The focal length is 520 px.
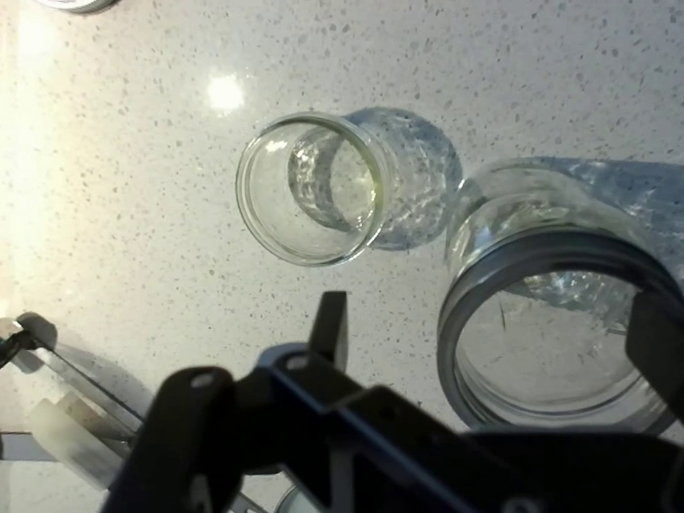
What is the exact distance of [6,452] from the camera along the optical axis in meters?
0.49

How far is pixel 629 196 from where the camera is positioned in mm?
308

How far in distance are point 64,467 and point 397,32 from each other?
454 millimetres

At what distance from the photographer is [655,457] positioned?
0.278 ft

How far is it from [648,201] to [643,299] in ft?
0.64

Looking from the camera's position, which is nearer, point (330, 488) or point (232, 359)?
point (330, 488)

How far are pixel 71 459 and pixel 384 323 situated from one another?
0.914 ft

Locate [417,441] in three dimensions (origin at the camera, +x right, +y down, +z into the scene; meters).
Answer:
(0.012, 0.030, 0.084)

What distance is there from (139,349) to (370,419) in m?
0.37

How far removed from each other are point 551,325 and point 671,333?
220mm

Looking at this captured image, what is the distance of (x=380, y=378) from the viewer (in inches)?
15.17

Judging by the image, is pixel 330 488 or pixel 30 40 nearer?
pixel 330 488

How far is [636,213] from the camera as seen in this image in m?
0.31

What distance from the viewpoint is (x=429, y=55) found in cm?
30.9

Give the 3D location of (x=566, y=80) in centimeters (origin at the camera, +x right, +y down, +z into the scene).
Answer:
(13.2, -10.3, 29.7)

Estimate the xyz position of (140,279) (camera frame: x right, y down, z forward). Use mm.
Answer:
(-148, 17, 403)

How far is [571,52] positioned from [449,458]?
285 millimetres

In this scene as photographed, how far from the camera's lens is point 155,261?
39.6 centimetres

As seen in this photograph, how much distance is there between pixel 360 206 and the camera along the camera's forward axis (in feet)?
1.14

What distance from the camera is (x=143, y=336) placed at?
41.9 centimetres

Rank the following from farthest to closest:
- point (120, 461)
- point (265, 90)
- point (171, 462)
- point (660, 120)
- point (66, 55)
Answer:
point (120, 461)
point (66, 55)
point (265, 90)
point (660, 120)
point (171, 462)

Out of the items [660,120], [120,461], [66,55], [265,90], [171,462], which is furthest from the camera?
[120,461]
